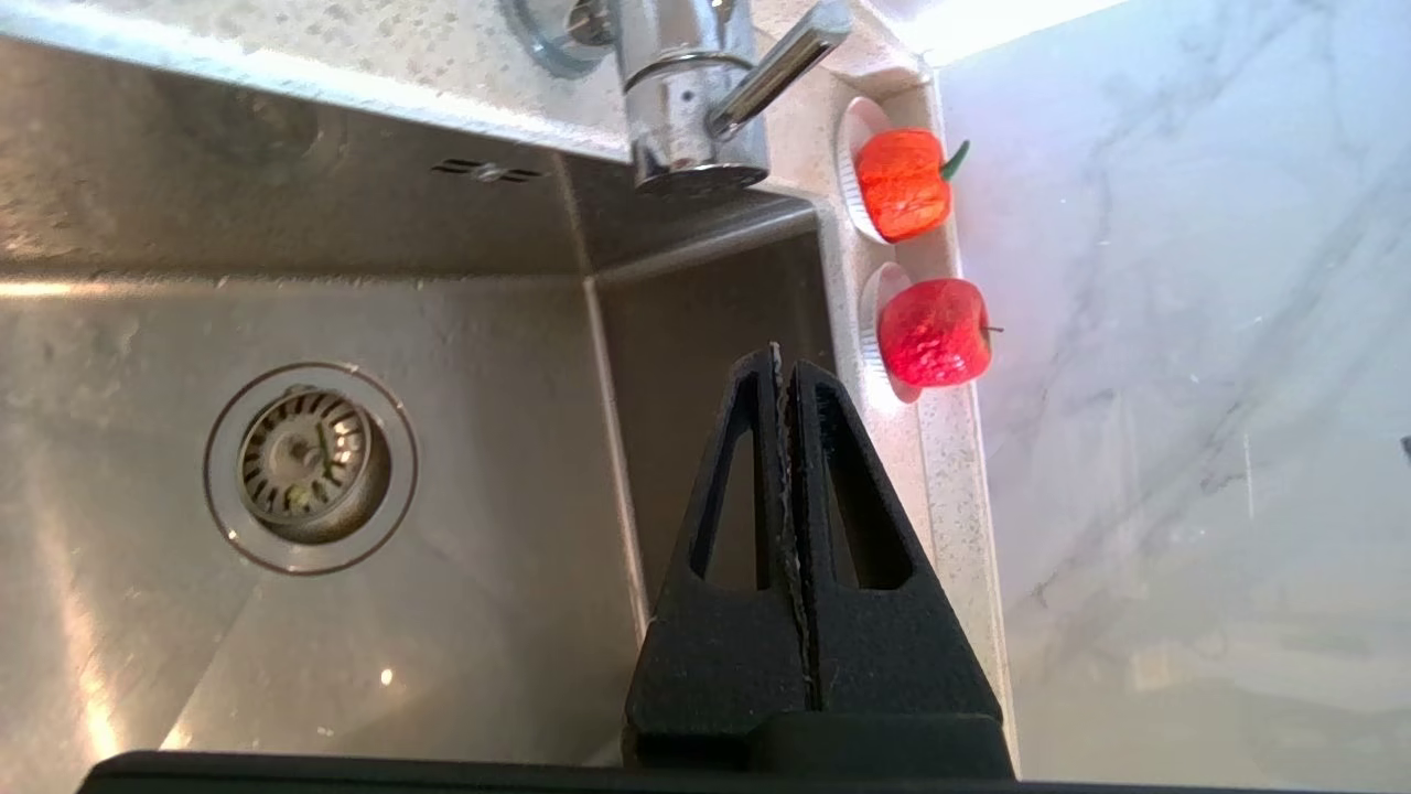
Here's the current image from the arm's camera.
If a loop walks image rows from top to bottom, which of the red fruit at (933, 323) or the drain does it hit last?
the drain
To approach the chrome tap from the side facing the drain, do I come in from the left or right, in the camera view?
left
If the chrome tap and the drain swapped places, would the chrome tap end up closer to the camera than it is now?
no
If a scanner read the photo column by column starting from the left, which would it reach first: the red fruit at (933, 323) or the chrome tap?
the chrome tap
If a reach ended at the drain instead of the red fruit at (933, 323), which way must the arm go to fix it, right or left?
right
Subtracting the camera distance of the chrome tap from that of the drain, is the result positive or negative?
positive
